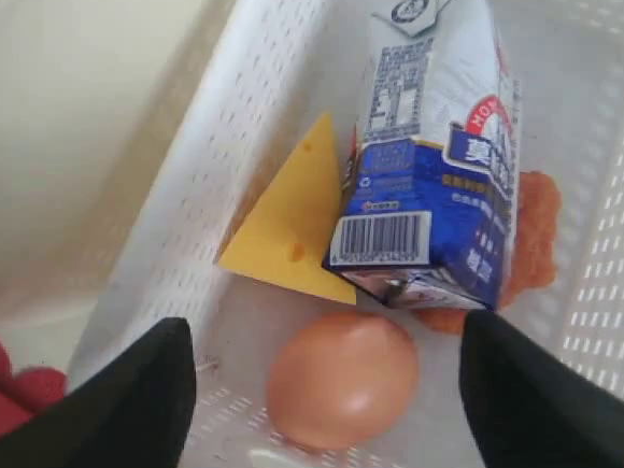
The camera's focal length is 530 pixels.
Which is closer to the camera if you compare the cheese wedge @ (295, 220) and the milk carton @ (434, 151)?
The milk carton.

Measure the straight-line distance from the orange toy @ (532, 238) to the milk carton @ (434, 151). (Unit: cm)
6.2 cm.

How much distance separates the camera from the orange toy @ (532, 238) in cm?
19.1 cm.

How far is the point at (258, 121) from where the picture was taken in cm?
18.3 cm.

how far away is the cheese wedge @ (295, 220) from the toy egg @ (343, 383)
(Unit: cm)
5.7 cm.

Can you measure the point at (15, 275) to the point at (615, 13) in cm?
26.7 cm.

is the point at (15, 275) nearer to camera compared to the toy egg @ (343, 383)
Nope.

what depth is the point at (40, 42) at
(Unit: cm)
23.9 cm.

